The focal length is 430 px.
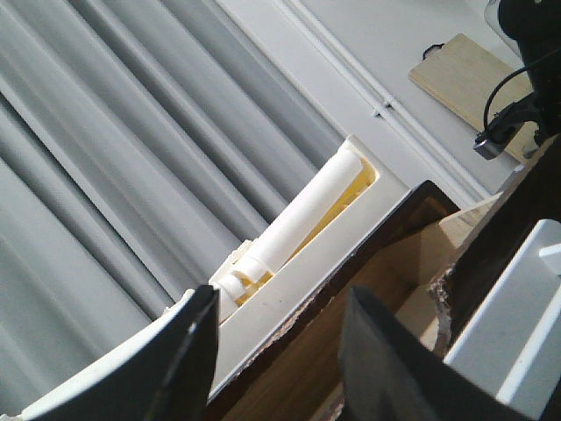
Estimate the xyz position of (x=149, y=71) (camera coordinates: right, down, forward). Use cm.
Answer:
(-29.7, -27.4, 97.9)

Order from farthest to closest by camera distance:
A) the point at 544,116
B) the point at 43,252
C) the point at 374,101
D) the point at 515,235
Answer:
the point at 374,101 > the point at 43,252 > the point at 544,116 > the point at 515,235

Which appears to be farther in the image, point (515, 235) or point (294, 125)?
point (294, 125)

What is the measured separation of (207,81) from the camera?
1.023 metres

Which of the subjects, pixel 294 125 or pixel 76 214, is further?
pixel 294 125

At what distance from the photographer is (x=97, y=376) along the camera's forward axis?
255mm

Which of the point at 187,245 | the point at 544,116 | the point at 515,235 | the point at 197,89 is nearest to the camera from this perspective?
the point at 515,235

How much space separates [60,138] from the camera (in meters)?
0.855

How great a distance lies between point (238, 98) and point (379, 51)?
426 millimetres

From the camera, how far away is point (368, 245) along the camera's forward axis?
328 mm

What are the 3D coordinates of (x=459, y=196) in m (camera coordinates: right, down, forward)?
(0.449, 0.008, 1.092)

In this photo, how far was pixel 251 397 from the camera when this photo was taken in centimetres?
27.0

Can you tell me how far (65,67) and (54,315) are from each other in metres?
0.491

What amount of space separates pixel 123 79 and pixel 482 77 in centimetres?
91.5

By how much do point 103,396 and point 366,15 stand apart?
127.0cm

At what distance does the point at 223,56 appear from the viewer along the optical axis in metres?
1.081

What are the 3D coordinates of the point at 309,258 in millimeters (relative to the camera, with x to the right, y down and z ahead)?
(21, 48, 316)

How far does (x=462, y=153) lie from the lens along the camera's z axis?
1138mm

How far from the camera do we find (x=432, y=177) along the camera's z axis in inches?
43.31

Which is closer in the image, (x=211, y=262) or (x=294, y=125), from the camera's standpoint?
(x=211, y=262)

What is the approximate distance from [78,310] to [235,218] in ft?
1.094

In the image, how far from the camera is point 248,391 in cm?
26.7

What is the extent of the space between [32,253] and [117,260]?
0.145 m
